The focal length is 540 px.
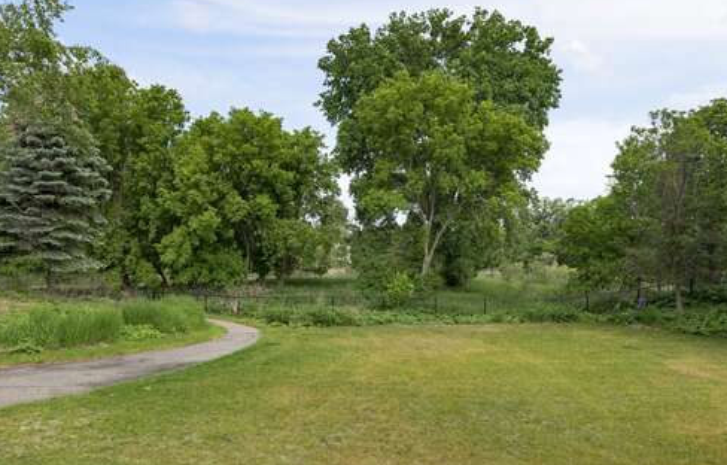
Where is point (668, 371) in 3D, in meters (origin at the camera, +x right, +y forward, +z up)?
(6.69, 12.22, -3.07)

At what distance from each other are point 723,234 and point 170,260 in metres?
25.0

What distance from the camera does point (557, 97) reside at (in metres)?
35.6

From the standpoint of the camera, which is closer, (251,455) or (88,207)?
(251,455)

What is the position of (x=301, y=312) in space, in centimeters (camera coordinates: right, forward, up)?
(-259, 2243, -333)

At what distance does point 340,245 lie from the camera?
34.2 metres

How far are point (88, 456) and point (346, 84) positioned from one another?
32254 mm

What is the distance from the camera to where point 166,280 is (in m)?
35.3

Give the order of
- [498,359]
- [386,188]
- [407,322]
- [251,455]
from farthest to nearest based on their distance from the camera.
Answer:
[386,188], [407,322], [498,359], [251,455]

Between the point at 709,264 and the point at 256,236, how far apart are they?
22.6 metres

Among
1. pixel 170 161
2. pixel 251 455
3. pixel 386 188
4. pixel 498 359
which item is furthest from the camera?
pixel 170 161

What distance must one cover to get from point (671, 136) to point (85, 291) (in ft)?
94.5

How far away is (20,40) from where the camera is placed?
496 inches

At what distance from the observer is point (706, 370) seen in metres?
12.7

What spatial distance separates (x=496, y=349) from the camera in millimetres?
15553

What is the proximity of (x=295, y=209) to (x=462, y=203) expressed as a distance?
975cm

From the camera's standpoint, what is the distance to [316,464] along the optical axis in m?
5.61

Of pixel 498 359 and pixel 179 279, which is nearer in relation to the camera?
pixel 498 359

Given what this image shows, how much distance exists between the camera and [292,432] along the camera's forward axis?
6.66 m

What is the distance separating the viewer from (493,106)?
28.9 metres

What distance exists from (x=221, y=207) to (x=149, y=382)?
21.7 meters

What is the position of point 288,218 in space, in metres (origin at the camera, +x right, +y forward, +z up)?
(-4.46, 31.87, 0.83)

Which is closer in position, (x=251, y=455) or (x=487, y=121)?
(x=251, y=455)
